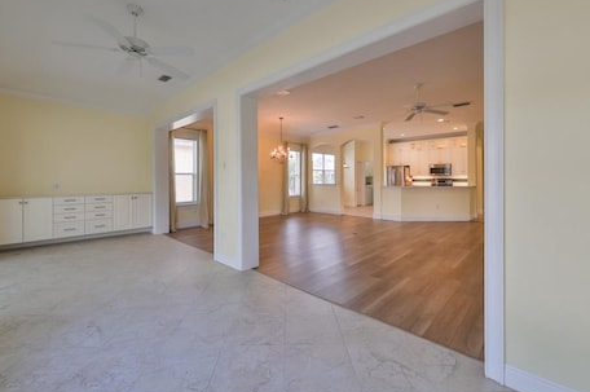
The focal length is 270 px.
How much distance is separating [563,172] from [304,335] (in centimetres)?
190

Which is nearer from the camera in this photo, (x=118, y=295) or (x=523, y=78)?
(x=523, y=78)

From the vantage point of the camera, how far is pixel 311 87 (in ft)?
15.0

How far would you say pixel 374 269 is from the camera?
356 centimetres

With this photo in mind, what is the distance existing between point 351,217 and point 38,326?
23.2ft

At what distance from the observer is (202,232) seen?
6.15 metres

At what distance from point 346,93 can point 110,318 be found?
4.72 metres

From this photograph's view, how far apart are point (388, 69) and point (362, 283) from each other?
3007mm

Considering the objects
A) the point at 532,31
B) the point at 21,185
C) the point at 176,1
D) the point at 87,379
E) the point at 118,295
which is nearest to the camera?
the point at 532,31

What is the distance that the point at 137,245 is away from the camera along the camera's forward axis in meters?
4.93

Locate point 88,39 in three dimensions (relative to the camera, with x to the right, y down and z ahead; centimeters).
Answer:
(-244, -186, 294)

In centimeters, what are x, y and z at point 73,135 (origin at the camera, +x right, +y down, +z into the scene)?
(-441, -124, 509)

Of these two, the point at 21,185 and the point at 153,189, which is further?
the point at 153,189

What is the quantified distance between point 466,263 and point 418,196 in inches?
153

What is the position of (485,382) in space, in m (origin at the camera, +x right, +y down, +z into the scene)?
(1.11, 1.07, 1.66)

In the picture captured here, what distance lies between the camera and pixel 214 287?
3.01 metres

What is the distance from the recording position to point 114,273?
3441 mm

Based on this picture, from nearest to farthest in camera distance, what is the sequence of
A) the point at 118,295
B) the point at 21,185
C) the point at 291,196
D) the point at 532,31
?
the point at 532,31
the point at 118,295
the point at 21,185
the point at 291,196

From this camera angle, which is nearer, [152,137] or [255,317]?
[255,317]

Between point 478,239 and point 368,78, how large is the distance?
12.0 feet

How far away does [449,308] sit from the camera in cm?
253

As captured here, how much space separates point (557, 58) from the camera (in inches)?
52.4

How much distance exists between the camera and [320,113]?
6.36 m
